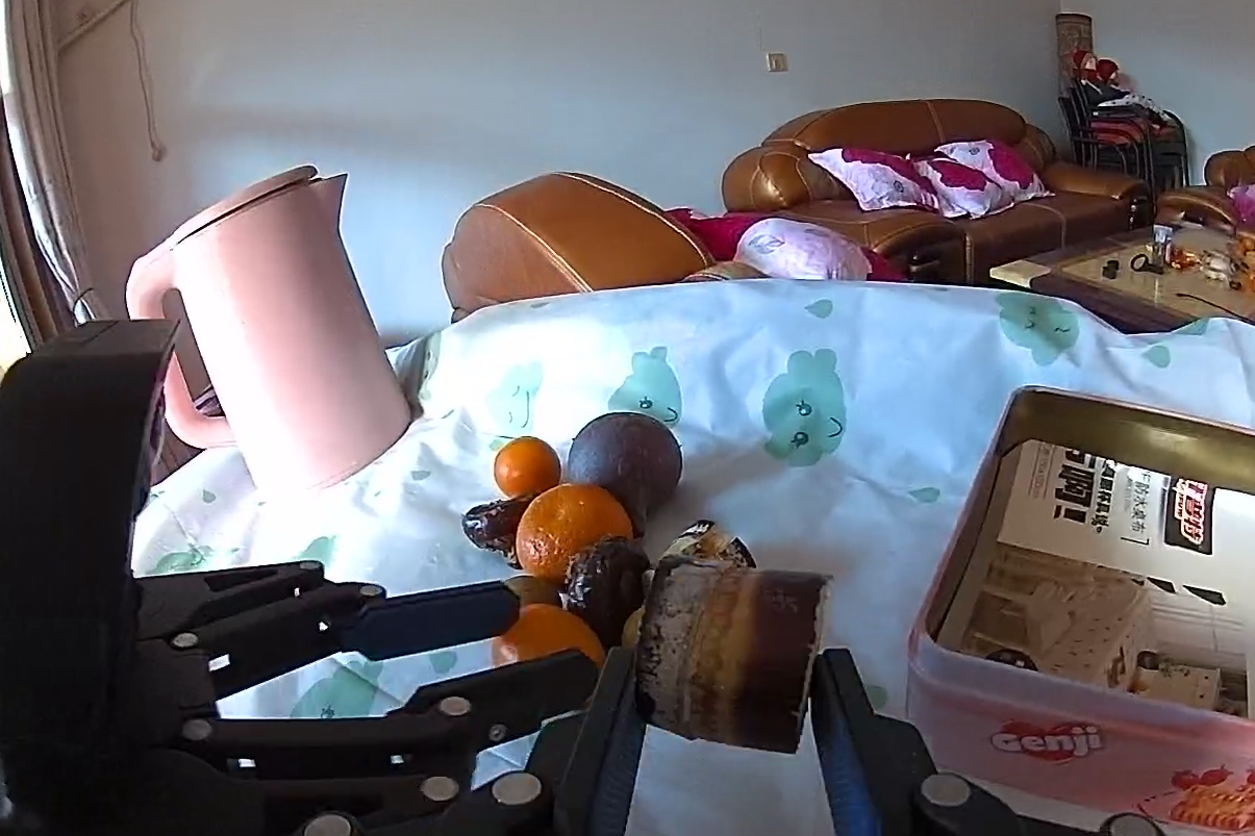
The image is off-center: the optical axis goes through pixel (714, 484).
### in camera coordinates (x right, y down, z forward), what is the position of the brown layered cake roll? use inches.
0.1, 1.1, 4.1

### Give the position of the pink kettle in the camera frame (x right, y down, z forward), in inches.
-11.4, -4.3, 13.4

